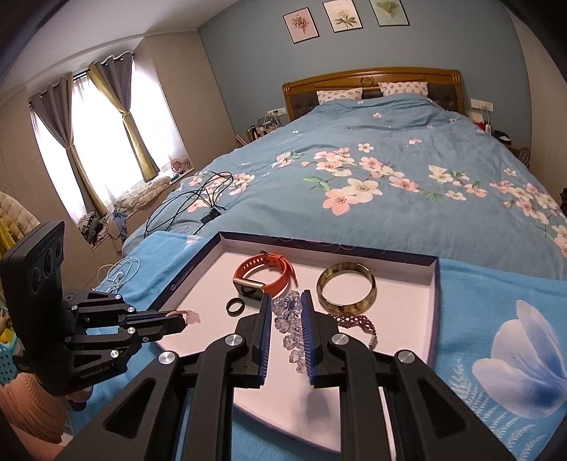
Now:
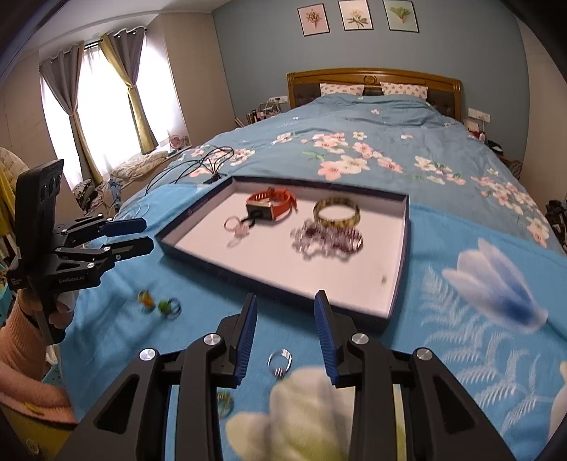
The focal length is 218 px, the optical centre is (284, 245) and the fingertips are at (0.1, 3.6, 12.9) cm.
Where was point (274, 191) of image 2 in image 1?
[268, 256]
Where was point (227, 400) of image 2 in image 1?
out of view
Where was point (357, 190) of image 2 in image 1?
[371, 253]
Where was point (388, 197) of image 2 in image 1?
[412, 261]
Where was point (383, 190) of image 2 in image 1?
[406, 252]
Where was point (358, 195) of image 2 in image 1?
[373, 259]
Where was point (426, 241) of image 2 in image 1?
[457, 321]
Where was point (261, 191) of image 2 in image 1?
[253, 256]
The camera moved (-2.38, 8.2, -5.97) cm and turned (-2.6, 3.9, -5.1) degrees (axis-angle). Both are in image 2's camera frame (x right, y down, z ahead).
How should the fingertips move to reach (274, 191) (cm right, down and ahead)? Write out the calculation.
Same point in image 1: (268, 256)
Lens distortion: small
With the camera's turn undone = (268, 256) rotated by (2.6, -3.9, 5.1) degrees = (253, 244)
Parallax in y = 244 - 191 = 53 px
Pixels from centre = 244 - 245 = -1 px
Depth = (focal length * move down - pixels from centre * move ahead) / parallax = (218 * 8.2 - (-1) * (-5.97)) / 53 = (1787.6 - 5.97) / 53 = 1781.63 / 53 = 33.6 cm
Right of the camera ≈ -1.6 cm
Down from the camera ≈ -8.5 cm
From the fingertips = (right, down, depth) - fingertips = (-1.6, -8.5, 33.6) - (0.1, 3.6, 12.9) = (-1.7, -12.1, 20.7) cm
Between the fingers? no
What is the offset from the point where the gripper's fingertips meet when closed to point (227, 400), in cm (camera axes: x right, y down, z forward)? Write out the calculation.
Same point in image 1: out of view, so can't triangulate
Depth ≈ 13.2 cm
Right of the camera ≈ -4.4 cm
Down from the camera ≈ 11.9 cm
From the fingertips = (right, down, depth) - fingertips = (-4.4, 11.9, 13.2) - (0.1, 3.6, 12.9) = (-4.5, 8.3, 0.3) cm
Between the fingers? no
